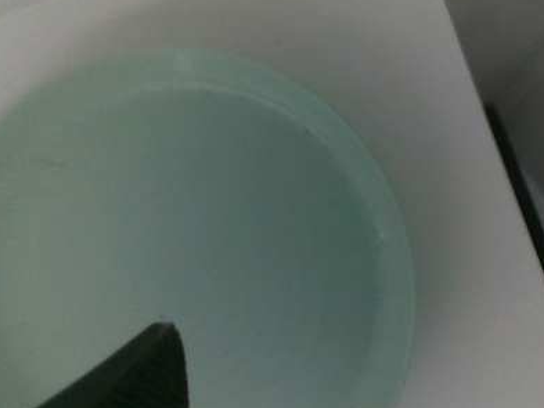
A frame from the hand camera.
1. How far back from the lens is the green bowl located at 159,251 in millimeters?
The camera depth at the green bowl located at 159,251 is 256 mm.
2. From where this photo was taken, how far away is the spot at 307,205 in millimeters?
Looking through the camera, the spot at 307,205 is about 245 mm away.
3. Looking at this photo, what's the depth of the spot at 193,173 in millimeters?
The camera sees the spot at 193,173 at a depth of 254 mm.
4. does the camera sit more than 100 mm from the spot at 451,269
Yes
